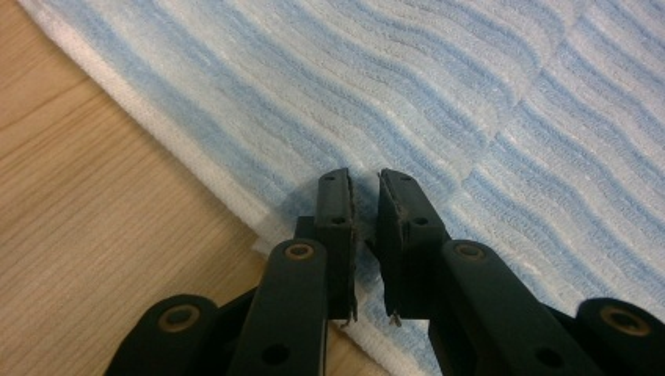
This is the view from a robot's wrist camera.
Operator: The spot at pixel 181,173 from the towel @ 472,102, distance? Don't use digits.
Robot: ten centimetres
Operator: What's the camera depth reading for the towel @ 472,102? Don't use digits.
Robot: twelve centimetres
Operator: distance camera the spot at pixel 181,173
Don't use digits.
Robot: ten centimetres
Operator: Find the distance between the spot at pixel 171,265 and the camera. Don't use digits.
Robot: eleven centimetres
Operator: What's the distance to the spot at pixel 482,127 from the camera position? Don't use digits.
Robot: twelve centimetres
